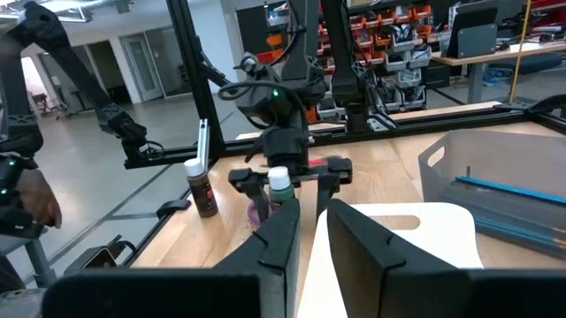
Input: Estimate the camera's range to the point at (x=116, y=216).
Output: About 233.7 centimetres
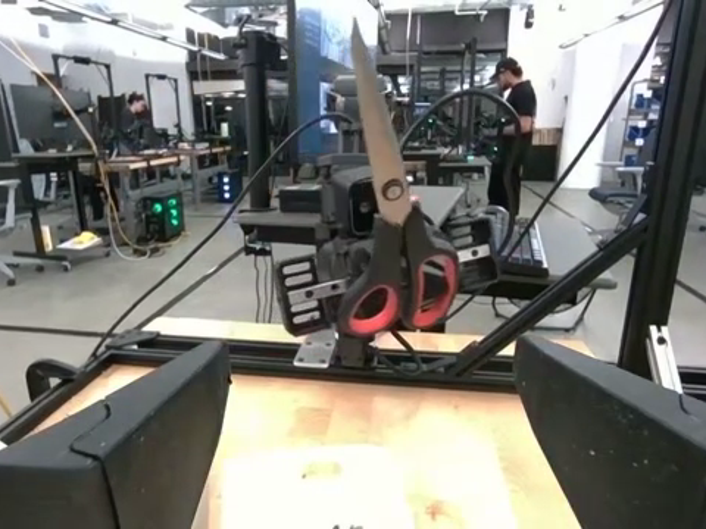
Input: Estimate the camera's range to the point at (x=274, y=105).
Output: About 110.2 centimetres
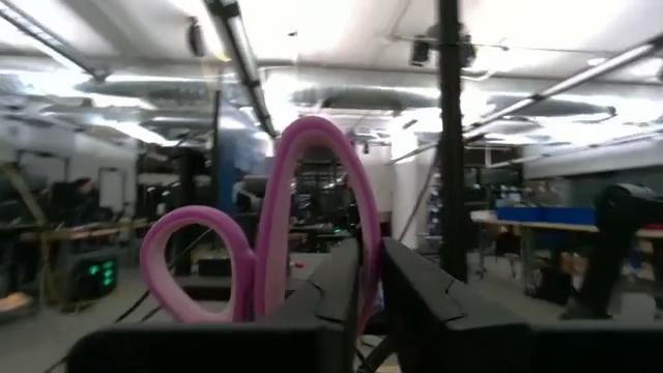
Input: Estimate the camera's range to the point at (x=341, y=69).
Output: About 406.9 centimetres
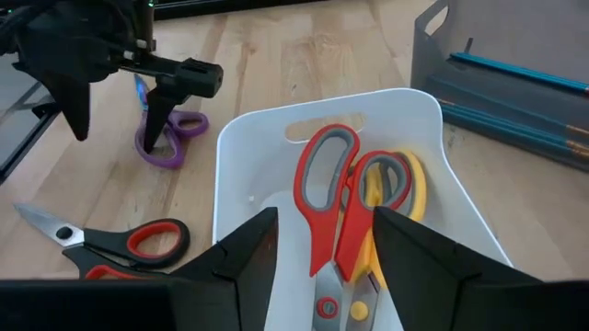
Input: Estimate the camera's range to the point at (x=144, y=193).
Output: About 26.5 centimetres
